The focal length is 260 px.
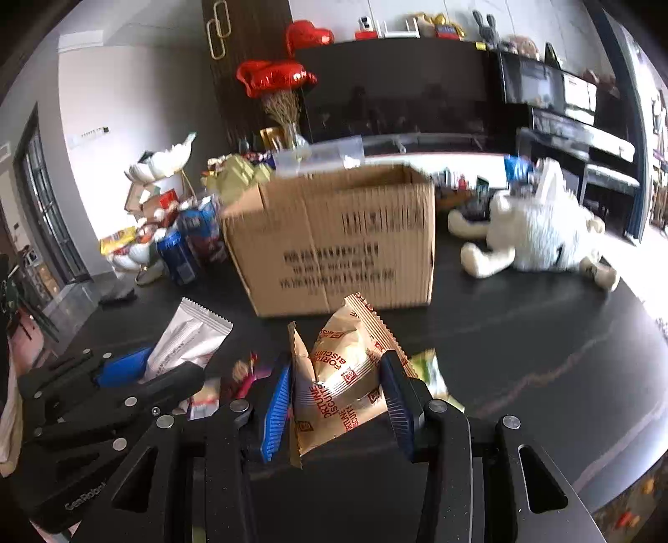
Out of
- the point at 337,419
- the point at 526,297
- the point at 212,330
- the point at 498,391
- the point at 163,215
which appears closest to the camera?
the point at 337,419

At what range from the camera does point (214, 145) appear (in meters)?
2.88

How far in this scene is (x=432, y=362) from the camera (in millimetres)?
240

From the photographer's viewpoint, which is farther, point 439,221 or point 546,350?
point 439,221

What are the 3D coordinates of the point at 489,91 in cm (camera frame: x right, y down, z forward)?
(100.4, -129.7, 109.9)

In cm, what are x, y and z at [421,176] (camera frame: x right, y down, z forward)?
(9.8, -13.0, 27.0)

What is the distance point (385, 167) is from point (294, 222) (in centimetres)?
17.8

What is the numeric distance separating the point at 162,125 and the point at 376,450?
3296 mm

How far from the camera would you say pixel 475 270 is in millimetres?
331

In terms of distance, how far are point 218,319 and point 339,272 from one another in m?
0.17

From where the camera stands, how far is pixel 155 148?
194.9 centimetres

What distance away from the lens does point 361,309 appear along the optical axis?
13.8cm

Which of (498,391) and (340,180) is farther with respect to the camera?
(340,180)

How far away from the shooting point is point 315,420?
10.8cm

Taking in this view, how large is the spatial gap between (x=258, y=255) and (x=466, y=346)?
25.6 centimetres

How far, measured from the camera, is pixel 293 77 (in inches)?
41.03

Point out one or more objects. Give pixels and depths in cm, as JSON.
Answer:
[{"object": "white plush toy", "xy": [539, 233], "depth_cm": 28.8}, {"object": "open cardboard box", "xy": [347, 233], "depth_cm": 25.8}]

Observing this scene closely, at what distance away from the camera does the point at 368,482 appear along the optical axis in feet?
0.55
